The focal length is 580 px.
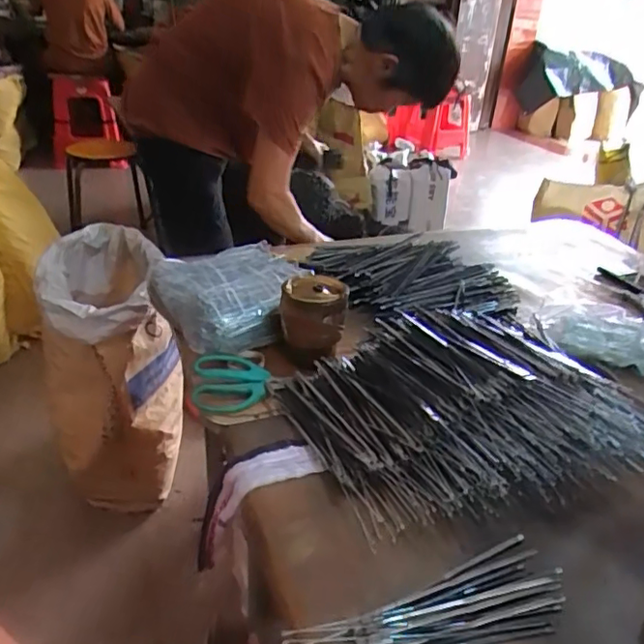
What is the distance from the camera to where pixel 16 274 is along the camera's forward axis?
69.51 inches

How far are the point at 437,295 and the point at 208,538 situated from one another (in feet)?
1.632

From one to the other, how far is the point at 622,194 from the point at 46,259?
151.4cm

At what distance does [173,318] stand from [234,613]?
0.648 meters

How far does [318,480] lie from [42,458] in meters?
1.049

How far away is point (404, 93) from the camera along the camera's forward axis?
1275mm

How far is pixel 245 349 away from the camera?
785 mm

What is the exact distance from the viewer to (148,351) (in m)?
1.231

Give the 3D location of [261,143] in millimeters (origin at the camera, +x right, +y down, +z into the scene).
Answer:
(-121, -358, 1164)

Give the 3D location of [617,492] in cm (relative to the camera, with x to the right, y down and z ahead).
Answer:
(30.8, 17.8, 60.5)

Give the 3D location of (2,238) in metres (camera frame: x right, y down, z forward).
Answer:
(-0.940, -0.246, 1.709)

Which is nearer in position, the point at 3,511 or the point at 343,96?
the point at 3,511

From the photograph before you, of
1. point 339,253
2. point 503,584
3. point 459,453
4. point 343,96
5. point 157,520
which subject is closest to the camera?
point 503,584

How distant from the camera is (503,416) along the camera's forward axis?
23.36 inches

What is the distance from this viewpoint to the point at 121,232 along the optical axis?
4.609ft

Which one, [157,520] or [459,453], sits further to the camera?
[157,520]

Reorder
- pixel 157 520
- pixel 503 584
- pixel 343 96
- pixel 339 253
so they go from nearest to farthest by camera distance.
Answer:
pixel 503 584, pixel 339 253, pixel 157 520, pixel 343 96

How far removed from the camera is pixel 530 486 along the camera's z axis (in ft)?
1.934

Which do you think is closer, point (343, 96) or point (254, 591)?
point (254, 591)

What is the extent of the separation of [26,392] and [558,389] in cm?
160.6

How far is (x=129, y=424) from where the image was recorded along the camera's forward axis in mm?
1218

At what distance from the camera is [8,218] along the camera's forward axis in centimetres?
170.1

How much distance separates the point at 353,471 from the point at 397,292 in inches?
14.76
